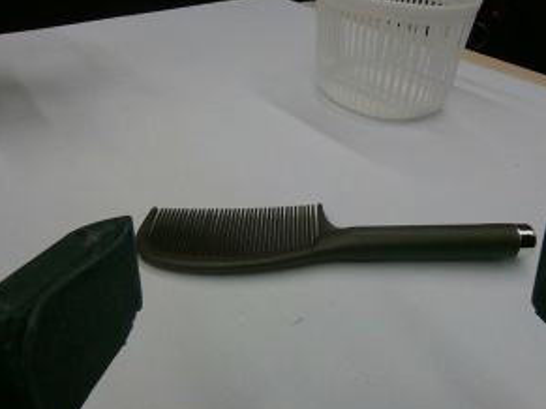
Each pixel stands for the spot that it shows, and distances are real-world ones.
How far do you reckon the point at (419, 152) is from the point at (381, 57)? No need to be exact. Somewhere around 8cm.
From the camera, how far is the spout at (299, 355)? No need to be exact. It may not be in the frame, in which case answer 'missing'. missing
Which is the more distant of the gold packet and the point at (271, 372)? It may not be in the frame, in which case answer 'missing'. missing
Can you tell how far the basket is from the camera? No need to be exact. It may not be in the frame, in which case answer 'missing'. Roughly 30cm from the viewpoint.
